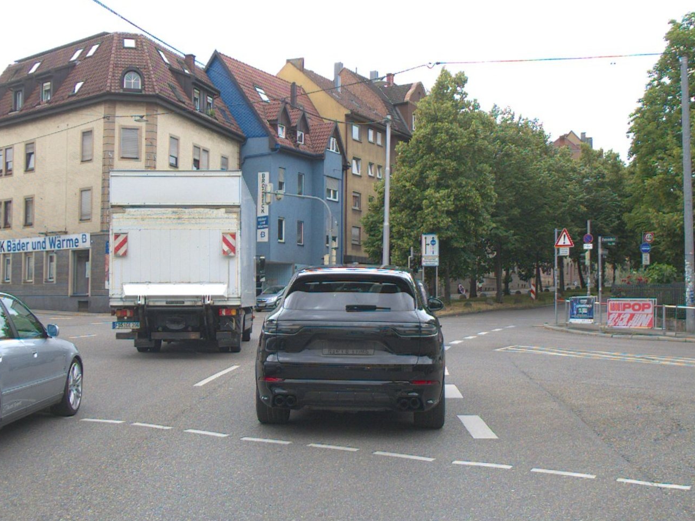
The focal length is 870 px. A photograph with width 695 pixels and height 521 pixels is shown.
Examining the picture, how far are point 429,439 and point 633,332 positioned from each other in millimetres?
22078

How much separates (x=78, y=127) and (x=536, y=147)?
30.5 m

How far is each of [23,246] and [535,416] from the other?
158 feet

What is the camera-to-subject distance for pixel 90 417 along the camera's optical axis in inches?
371

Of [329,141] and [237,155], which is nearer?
[237,155]

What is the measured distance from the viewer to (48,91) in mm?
51969

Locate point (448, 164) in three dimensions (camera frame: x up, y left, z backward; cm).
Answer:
(485, -536, -4635)

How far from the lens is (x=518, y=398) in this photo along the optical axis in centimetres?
1156

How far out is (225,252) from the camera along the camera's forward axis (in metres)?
16.4

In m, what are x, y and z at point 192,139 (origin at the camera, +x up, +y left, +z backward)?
(7.05, 9.46, -52.95)

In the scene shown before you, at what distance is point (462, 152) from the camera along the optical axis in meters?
46.7

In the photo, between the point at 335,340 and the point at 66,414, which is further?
the point at 66,414

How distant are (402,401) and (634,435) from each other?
2369mm

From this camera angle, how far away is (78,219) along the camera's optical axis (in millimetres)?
49207

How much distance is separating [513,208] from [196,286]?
43328mm

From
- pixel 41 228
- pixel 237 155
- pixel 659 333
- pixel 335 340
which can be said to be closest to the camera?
pixel 335 340

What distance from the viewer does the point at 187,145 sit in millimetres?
52353

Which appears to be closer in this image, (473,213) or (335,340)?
(335,340)

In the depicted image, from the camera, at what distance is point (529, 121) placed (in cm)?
6131

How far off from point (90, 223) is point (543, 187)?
1036 inches

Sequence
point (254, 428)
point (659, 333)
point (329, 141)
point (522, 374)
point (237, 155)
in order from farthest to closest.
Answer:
point (329, 141), point (237, 155), point (659, 333), point (522, 374), point (254, 428)

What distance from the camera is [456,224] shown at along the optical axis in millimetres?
46472

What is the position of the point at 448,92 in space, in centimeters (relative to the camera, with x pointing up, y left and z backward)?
(894, -561, -4894)
